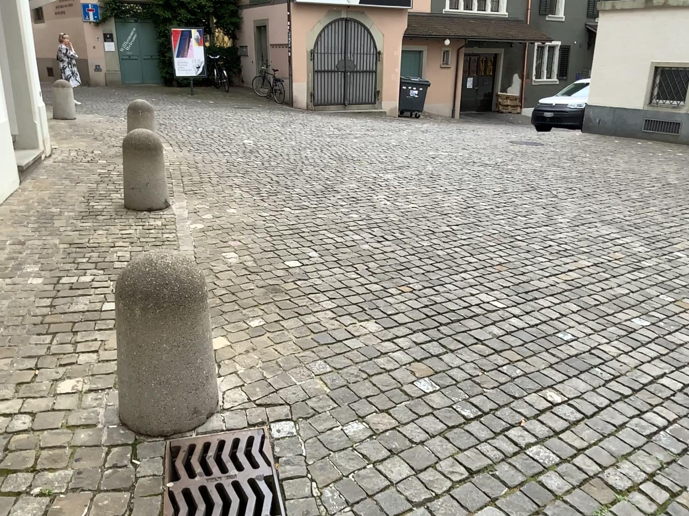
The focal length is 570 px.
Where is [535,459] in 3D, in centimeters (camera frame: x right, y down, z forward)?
(77, 79, 225)

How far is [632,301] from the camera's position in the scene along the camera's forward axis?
391cm

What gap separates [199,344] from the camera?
223cm

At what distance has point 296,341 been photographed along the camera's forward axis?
2.97 m

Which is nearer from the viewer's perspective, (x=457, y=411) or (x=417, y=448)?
(x=417, y=448)

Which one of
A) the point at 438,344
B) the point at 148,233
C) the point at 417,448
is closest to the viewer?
the point at 417,448

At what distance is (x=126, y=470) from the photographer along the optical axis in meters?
2.03

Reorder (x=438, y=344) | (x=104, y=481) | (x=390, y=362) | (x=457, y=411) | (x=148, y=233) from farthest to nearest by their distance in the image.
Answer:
(x=148, y=233) > (x=438, y=344) > (x=390, y=362) > (x=457, y=411) > (x=104, y=481)

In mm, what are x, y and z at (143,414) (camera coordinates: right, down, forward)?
(-771, 613, 2250)

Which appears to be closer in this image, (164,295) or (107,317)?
(164,295)

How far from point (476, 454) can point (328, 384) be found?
723mm

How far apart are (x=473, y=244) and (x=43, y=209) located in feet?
12.2

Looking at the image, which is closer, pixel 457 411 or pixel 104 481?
pixel 104 481

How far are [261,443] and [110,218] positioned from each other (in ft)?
10.5

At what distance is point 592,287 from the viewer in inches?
161

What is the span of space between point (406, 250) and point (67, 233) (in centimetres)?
263

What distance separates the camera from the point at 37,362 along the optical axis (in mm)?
2648

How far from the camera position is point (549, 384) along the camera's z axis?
2.78 metres

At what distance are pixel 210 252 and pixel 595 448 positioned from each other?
2.80 m

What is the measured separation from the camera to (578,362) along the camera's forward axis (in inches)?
119

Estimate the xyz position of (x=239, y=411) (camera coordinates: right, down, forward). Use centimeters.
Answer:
(-42, 64, 240)

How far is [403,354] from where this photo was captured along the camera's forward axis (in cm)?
293

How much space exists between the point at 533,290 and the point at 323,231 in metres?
1.81
